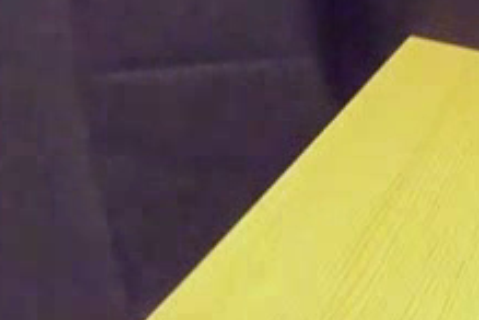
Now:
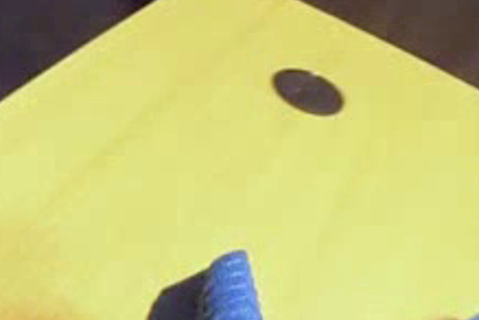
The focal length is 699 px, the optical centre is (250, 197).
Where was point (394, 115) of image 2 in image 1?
out of view
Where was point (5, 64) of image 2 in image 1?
[233, 163]
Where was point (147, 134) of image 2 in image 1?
[413, 181]
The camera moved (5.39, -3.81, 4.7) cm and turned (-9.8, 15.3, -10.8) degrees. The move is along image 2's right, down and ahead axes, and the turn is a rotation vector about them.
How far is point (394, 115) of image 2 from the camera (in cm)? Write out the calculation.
Same point in image 1: out of view, so can't triangulate
Estimated depth ≈ 50.4 cm
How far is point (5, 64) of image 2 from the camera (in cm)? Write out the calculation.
Same point in image 1: (233, 163)
Lens distortion: too large to triangulate
Estimated depth ≈ 68.9 cm
